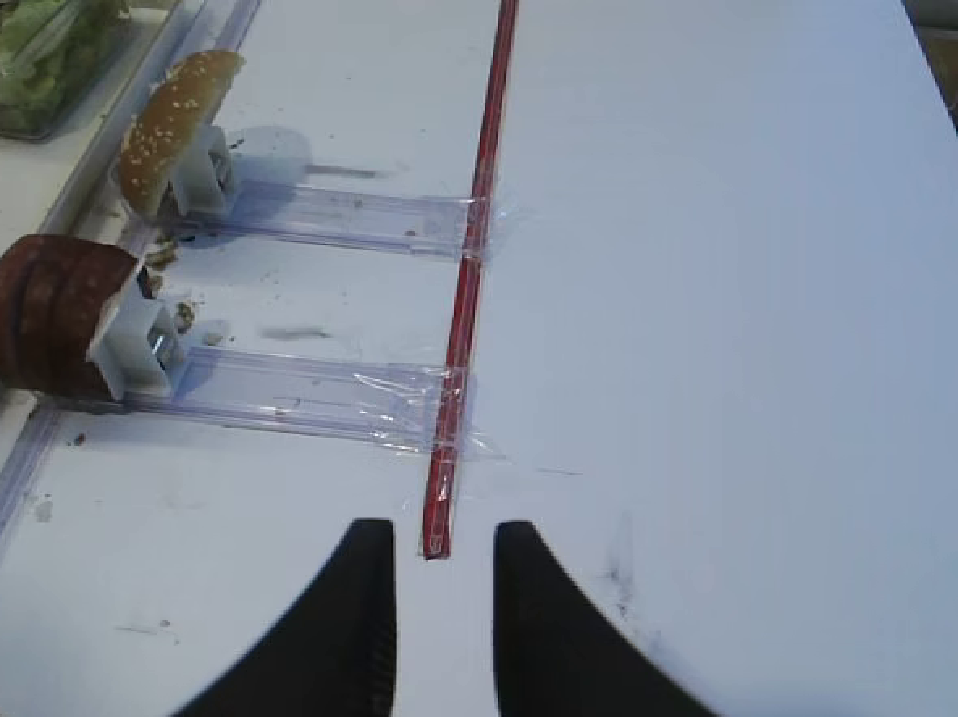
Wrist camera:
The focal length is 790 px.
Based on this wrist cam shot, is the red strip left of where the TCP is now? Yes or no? No.
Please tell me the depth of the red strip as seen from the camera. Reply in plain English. Roughly 36.7 centimetres from the viewpoint.
